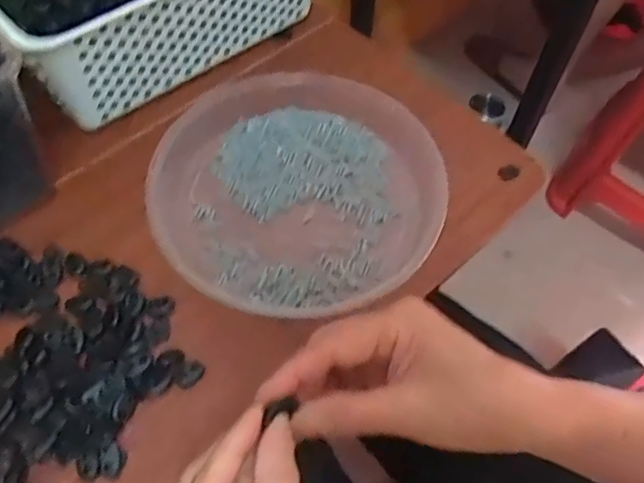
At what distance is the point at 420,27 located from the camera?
1.324m

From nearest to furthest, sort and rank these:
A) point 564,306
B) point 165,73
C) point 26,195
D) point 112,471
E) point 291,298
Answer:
point 112,471
point 291,298
point 26,195
point 165,73
point 564,306

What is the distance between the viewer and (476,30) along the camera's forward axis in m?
1.293

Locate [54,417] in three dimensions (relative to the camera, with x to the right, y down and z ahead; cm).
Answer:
(-18.0, 11.8, 39.3)

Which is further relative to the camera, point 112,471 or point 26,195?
point 26,195

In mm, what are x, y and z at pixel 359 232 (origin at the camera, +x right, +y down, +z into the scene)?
(31, -8, 486)

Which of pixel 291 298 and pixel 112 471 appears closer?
pixel 112 471

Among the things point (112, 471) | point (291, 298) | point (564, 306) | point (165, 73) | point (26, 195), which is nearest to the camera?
point (112, 471)

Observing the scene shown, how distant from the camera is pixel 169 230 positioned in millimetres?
457

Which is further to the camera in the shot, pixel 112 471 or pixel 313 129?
pixel 313 129

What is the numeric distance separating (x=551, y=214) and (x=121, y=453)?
96.1cm

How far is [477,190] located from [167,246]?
259mm

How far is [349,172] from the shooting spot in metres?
0.512

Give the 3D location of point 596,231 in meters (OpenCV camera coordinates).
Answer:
(0.521, -0.020, 1.132)

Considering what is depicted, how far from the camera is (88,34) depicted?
0.456 metres

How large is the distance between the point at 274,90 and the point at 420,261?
0.210 m

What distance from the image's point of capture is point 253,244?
47.8 centimetres

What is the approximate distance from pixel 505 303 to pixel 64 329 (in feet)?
2.822

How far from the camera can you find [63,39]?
0.443 m

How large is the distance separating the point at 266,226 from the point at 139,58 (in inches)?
7.32

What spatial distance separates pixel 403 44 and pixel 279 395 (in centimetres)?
124.3

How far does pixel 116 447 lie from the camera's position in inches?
15.26

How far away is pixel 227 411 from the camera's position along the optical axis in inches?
16.56
